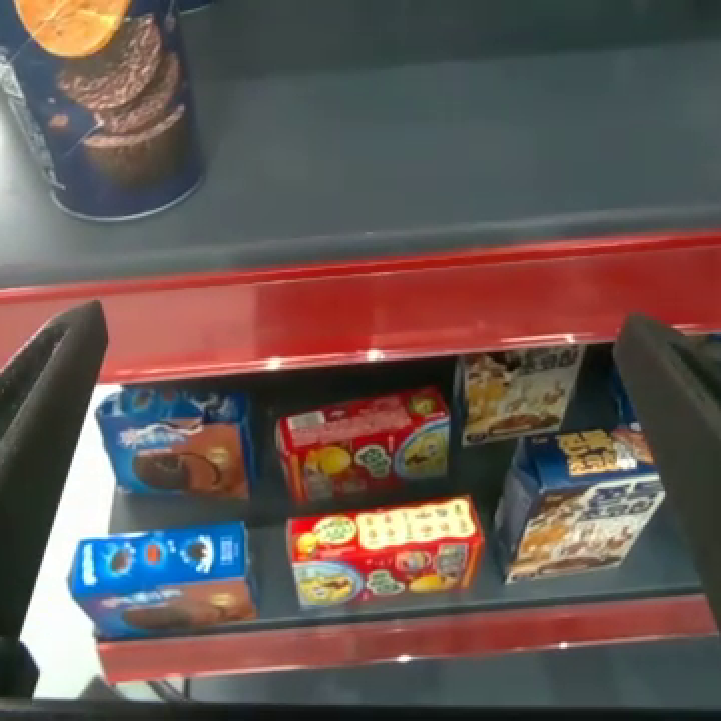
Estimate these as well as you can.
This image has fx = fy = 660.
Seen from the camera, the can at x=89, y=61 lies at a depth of 0.207 m.
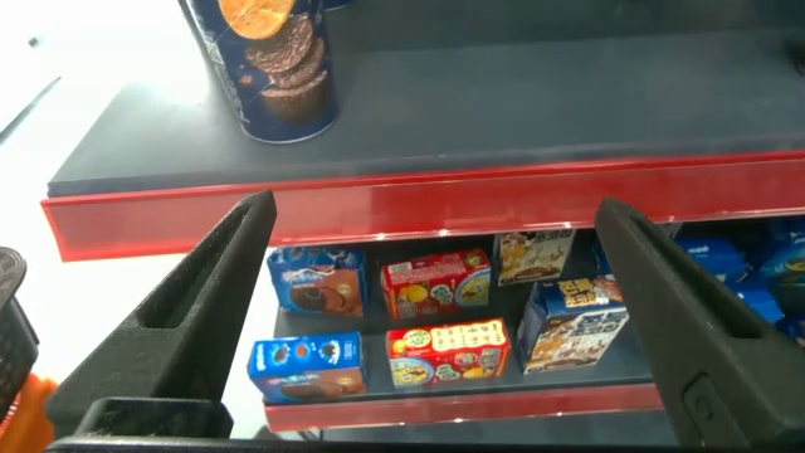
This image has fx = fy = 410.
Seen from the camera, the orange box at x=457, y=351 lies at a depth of 0.493 m.
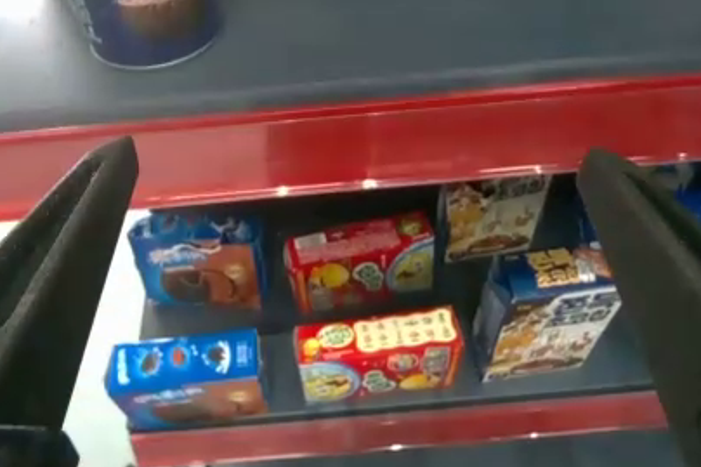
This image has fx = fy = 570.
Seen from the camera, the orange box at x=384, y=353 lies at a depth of 0.498 m.
